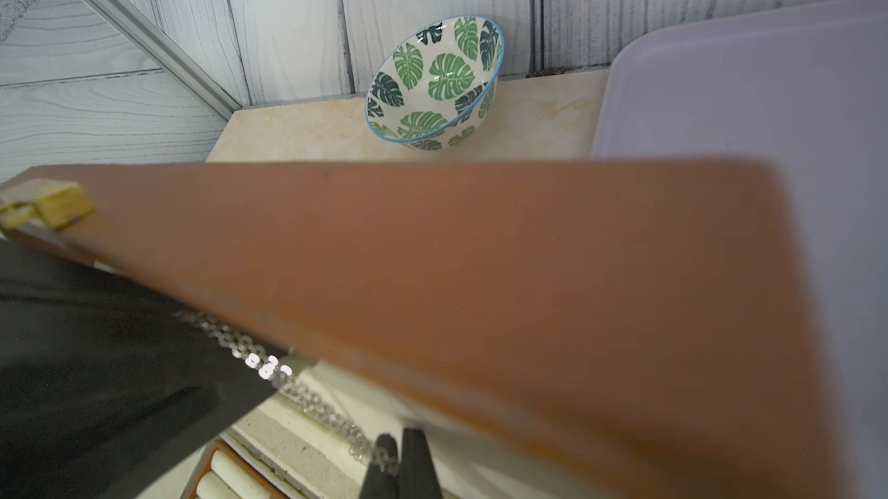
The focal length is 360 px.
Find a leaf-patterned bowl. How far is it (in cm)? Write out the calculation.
Location: (435, 82)
Edge pixels: (418, 148), (448, 18)
Size in pixels = √((448 − 418)² + (148 − 18)²) = 133 px
True size ≈ 11.6 cm
Depth = focal length × true size ÷ size in pixels = 360 × 11.6 ÷ 133 = 31.4 cm
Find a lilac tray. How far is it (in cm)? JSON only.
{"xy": [784, 86], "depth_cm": 21.6}
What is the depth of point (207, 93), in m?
0.526
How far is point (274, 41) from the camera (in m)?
0.418
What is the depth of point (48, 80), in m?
0.439
